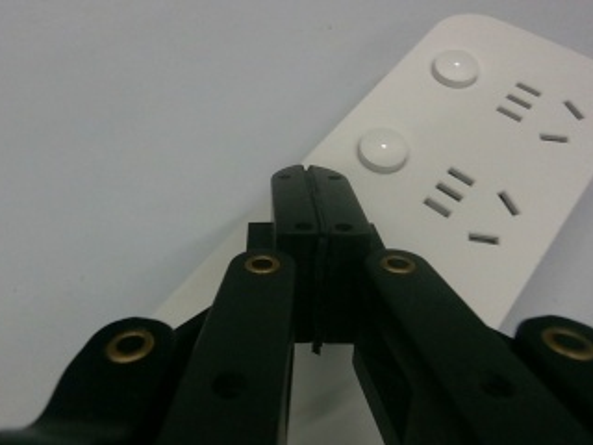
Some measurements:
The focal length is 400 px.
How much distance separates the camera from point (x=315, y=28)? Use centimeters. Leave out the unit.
19.4
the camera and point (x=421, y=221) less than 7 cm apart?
no
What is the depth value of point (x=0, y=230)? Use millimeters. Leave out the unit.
148
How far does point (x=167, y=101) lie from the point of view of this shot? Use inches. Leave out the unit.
6.9
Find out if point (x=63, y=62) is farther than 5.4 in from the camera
yes
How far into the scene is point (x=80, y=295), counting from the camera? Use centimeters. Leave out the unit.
13.6
